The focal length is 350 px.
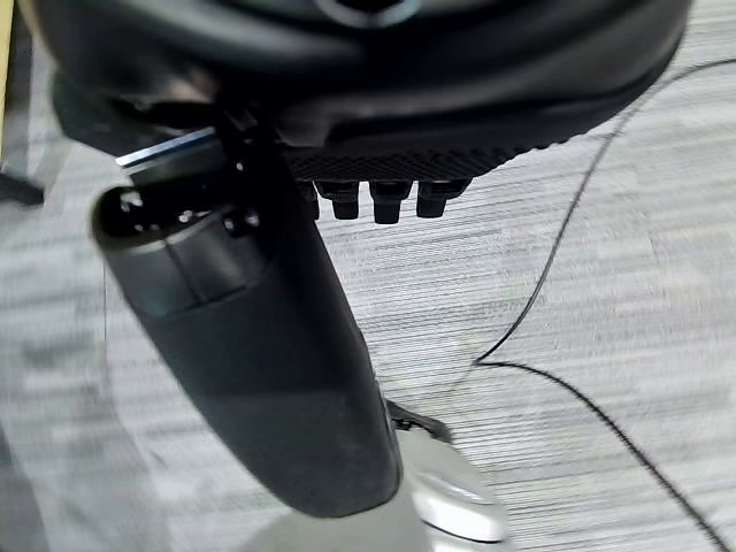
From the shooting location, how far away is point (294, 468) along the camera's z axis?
8.3 cm

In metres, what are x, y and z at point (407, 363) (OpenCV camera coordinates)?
(0.072, 0.133, 0.601)

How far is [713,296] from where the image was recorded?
0.578 m

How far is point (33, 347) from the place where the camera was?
0.672 m

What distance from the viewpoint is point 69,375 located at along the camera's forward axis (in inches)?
25.87

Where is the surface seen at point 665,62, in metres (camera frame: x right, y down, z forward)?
(0.050, -0.038, 0.057)

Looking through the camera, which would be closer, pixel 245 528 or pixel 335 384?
pixel 335 384

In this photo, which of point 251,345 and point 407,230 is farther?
point 407,230

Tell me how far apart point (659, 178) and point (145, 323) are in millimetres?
800

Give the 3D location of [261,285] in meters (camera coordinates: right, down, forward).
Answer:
(-0.018, 0.000, 0.061)

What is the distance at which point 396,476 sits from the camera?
0.106m

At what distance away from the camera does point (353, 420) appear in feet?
0.281

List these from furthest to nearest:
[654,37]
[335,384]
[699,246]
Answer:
[699,246], [335,384], [654,37]

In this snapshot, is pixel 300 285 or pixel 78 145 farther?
pixel 78 145

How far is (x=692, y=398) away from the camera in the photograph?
56.5 cm

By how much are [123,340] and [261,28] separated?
2.531 feet

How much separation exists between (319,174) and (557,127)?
0.050 metres

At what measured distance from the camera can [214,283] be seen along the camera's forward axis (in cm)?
5.7

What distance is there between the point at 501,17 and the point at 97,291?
2.737ft

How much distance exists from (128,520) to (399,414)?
0.526 m

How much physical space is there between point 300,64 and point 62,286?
0.870 m

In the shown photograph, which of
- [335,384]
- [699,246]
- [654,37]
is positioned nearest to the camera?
[654,37]

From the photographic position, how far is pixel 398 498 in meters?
0.161
